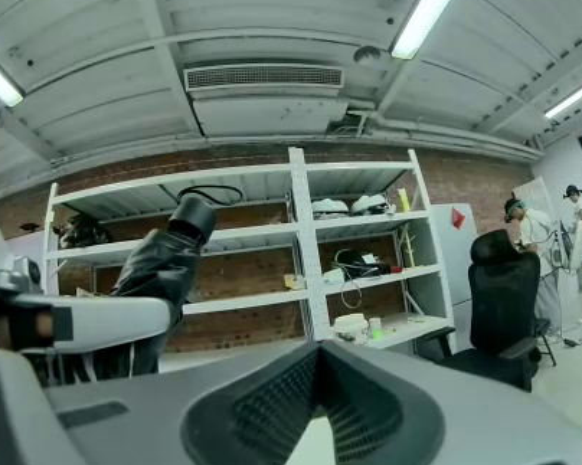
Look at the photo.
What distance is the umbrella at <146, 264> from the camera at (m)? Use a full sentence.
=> The umbrella at <146, 264> has a depth from the camera of 0.15 metres.
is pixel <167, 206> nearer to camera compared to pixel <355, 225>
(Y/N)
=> N
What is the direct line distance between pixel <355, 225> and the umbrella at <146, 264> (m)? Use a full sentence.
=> Measured in 3D, the distance from pixel <355, 225> to the umbrella at <146, 264> is 1.41 metres.
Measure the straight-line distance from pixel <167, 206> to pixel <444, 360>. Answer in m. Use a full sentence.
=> distance from pixel <167, 206> to pixel <444, 360> is roughly 2.38 metres
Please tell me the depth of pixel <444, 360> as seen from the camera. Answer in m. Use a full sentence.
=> The distance between the lens and pixel <444, 360> is 0.96 metres.
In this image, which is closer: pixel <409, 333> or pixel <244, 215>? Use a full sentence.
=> Comparing pixel <409, 333> and pixel <244, 215>, the smaller distance from the camera belongs to pixel <409, 333>.
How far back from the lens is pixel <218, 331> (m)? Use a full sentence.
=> Pixel <218, 331> appears at a camera distance of 1.74 metres.
